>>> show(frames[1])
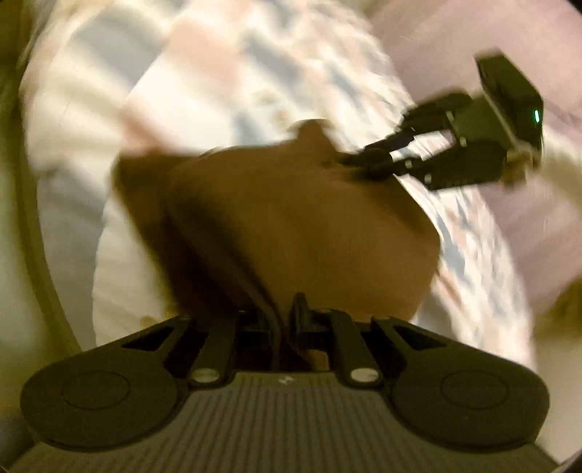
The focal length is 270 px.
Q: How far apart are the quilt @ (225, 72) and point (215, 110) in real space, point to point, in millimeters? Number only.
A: 88
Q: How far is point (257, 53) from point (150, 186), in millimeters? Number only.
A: 343
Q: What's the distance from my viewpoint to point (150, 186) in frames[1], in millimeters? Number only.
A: 170
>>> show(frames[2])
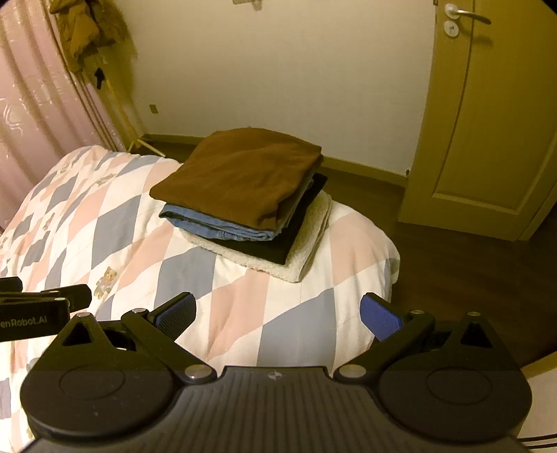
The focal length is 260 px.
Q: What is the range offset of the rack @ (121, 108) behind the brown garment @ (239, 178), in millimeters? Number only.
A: 1264
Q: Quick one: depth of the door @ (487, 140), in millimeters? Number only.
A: 734
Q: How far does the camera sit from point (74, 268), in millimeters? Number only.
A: 549
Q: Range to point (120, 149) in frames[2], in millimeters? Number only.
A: 1906
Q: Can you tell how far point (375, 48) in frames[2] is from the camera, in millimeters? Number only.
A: 905
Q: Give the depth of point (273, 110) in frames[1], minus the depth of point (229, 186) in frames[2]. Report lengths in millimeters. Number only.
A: -78
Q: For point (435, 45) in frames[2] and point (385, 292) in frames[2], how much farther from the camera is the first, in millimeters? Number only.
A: 99
